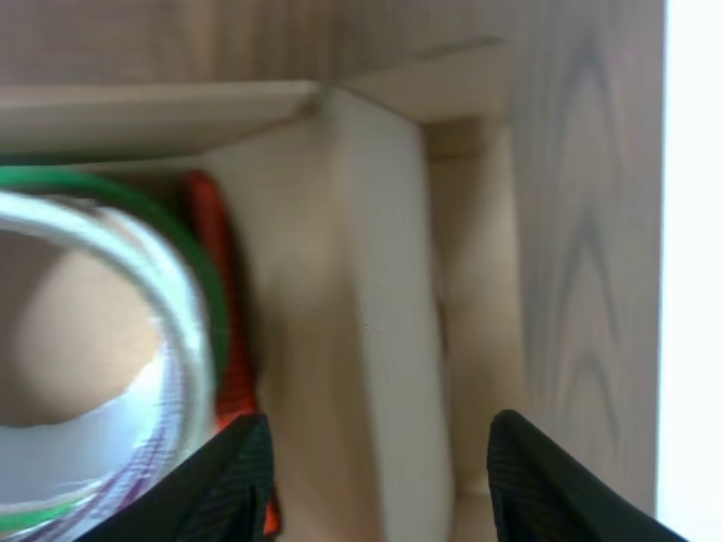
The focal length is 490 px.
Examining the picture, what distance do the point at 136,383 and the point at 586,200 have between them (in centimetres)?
28.2

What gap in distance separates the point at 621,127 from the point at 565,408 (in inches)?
7.82

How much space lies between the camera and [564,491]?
2.37 inches

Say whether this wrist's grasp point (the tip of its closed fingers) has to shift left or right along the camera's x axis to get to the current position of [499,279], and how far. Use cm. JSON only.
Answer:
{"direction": "right", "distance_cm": 6.4}

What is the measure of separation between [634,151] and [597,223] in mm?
67

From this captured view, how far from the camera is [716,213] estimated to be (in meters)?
0.347

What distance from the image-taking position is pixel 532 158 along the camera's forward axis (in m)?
0.284

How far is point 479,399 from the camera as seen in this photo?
0.250 metres

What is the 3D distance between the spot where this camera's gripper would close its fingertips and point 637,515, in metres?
0.049

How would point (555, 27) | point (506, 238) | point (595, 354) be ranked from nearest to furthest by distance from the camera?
point (506, 238) < point (555, 27) < point (595, 354)

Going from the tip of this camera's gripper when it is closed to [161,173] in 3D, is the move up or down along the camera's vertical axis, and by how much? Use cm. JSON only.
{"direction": "up", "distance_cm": 6.9}

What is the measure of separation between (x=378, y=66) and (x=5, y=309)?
173 millimetres

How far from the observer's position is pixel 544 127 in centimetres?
28.7

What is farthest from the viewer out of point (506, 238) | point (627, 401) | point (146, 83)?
point (627, 401)

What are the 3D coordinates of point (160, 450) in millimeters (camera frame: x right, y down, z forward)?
(-49, 44, 122)

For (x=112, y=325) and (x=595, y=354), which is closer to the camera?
(x=112, y=325)

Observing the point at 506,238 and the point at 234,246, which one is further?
the point at 506,238

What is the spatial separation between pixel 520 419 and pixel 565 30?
0.929 feet

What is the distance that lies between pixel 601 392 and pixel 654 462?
121 millimetres

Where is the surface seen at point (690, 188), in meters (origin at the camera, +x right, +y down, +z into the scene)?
(0.250, -0.062, 0.358)

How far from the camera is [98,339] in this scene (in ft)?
0.569

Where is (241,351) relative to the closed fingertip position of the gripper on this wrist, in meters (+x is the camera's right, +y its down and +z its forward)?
(-0.046, -0.006, 0.080)

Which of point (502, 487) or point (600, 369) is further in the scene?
point (600, 369)

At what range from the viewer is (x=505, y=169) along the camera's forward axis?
0.755 feet

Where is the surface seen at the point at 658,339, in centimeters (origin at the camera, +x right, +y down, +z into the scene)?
(24.4, 5.6, 38.9)

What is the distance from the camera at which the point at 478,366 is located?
24.6 cm

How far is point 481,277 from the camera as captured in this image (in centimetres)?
23.8
